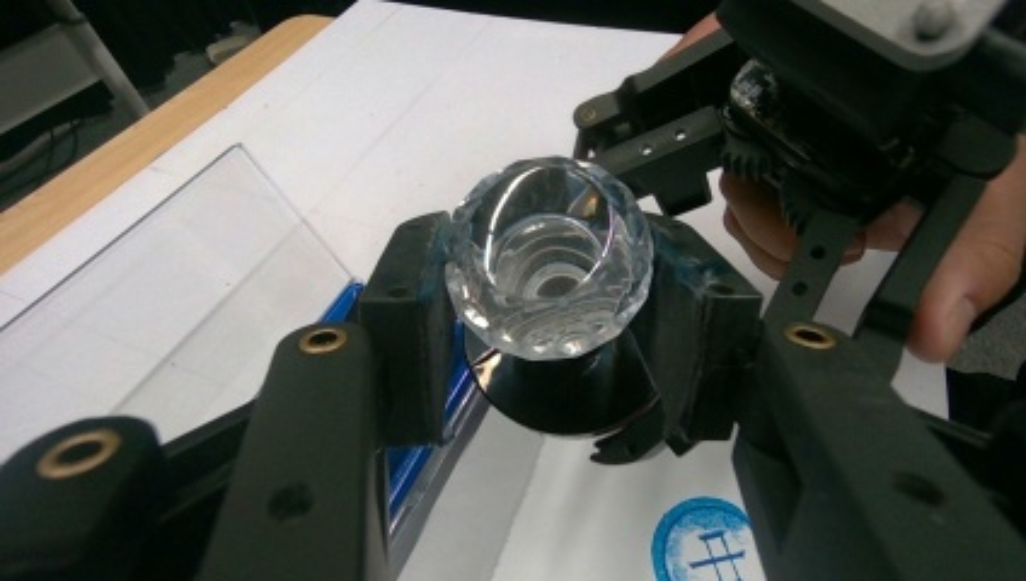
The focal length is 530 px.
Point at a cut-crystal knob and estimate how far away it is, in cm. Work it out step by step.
Location: (550, 250)
Edges: (451, 259), (652, 259)
Size in the image = 652 - 451 = 201 px
True size ≈ 3.6 cm
Distance from the camera = focal length × true size / size in the image = 530 × 3.6 / 201 = 9.5 cm
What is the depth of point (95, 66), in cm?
139.4
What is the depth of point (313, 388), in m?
0.07
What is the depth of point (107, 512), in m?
0.05
